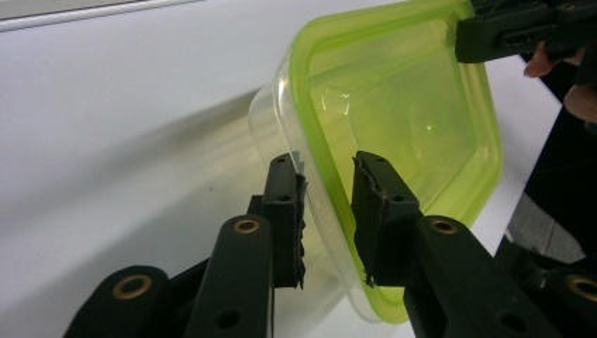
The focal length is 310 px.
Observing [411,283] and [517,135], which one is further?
[517,135]

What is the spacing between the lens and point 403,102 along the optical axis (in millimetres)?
198

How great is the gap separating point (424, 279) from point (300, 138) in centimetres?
5.1

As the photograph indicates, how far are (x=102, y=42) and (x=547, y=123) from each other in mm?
433

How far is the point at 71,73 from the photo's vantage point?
13.9 cm

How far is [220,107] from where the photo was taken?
16.6 centimetres

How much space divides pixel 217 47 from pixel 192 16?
0.03 meters

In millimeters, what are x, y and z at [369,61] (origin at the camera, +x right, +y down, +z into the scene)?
(41, -62, 176)

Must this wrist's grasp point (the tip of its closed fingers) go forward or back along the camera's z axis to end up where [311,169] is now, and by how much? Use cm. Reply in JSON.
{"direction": "back", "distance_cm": 1.8}

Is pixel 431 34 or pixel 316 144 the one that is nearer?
pixel 316 144

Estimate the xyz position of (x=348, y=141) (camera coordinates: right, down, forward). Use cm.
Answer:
(2.9, -1.6, 18.0)

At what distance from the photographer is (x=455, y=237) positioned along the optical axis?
0.221ft

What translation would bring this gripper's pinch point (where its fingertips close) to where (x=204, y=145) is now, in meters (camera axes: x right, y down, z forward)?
(-0.056, -0.019, 0.039)

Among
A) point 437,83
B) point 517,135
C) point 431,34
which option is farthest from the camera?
point 517,135

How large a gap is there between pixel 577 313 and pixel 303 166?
69 mm

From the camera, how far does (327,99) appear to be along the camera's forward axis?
0.17m

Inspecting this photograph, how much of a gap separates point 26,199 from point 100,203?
0.02 metres

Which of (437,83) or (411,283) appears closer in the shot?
(411,283)

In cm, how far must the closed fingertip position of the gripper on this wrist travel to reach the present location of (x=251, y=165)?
5.8

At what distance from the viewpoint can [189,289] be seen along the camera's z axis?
64 millimetres

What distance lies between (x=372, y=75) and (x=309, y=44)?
0.310 feet

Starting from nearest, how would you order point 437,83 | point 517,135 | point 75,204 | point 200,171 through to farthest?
1. point 75,204
2. point 200,171
3. point 437,83
4. point 517,135

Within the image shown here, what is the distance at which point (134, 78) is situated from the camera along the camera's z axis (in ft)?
0.50

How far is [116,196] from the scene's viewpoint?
126 millimetres

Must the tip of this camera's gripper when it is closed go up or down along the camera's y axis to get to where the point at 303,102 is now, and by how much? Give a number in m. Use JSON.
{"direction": "up", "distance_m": 0.028}

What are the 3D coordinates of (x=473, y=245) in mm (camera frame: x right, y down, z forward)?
(37, 16, 64)

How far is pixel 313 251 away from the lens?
156mm
